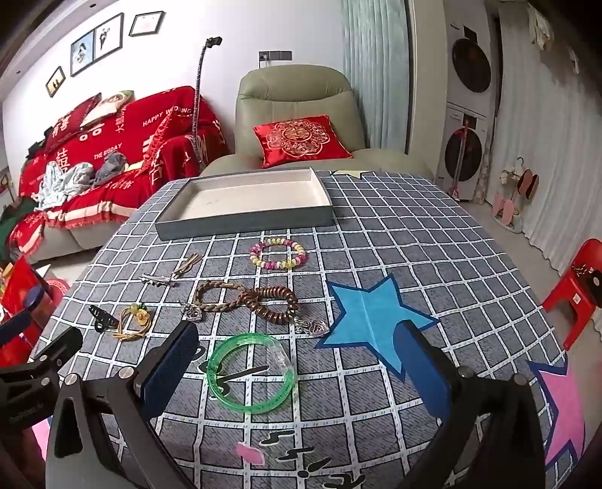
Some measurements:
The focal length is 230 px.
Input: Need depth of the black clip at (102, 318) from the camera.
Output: ~20.1 cm.
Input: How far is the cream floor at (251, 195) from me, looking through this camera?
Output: ~45.7 cm.
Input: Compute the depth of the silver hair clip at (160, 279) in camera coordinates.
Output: ~26.9 cm.
